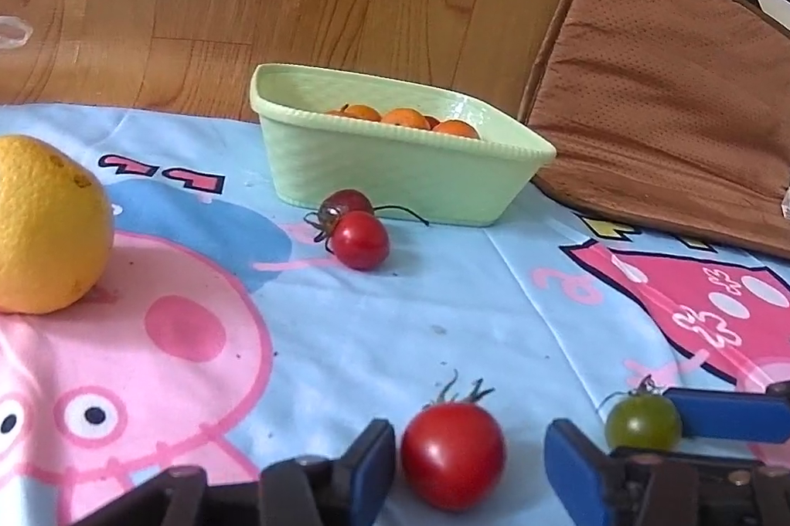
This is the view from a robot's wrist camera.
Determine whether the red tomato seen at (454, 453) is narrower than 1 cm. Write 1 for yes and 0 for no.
0
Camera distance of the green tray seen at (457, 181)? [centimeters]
Depth: 30.3 cm.
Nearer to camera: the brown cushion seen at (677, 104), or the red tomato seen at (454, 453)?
The red tomato is closer to the camera.
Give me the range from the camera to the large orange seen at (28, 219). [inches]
Roughly 5.3 in.
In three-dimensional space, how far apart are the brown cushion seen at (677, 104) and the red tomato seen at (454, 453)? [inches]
roughly 19.7 in
